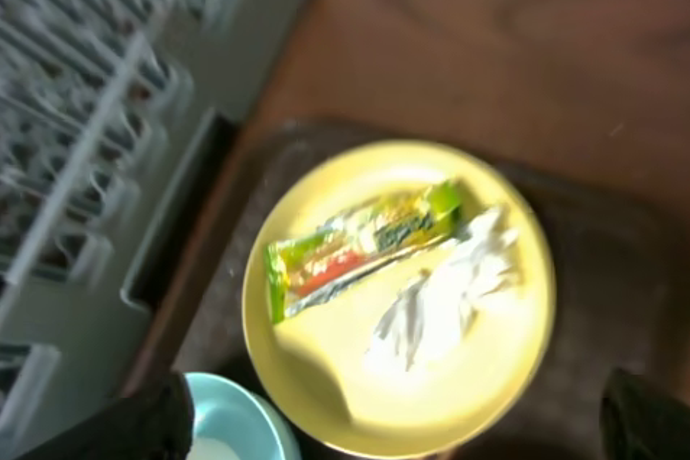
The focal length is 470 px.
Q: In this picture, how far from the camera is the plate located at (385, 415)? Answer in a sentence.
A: From the viewpoint of this photo, the plate located at (385, 415) is 0.275 metres away.
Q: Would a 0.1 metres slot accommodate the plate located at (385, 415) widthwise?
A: no
